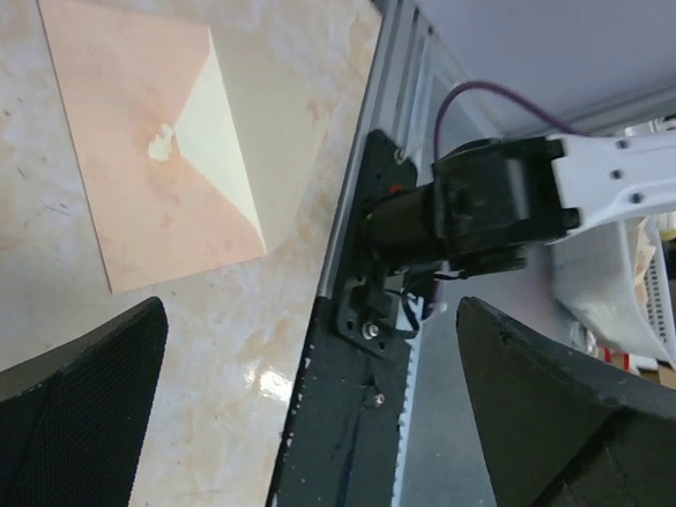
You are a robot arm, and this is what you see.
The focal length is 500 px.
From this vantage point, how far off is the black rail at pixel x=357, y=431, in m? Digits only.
0.367

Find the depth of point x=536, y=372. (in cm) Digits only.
10.1

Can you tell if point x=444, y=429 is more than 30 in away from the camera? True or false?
false

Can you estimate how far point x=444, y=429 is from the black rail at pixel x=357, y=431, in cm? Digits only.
12.6

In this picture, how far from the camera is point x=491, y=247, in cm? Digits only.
32.3

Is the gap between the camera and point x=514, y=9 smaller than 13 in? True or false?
false

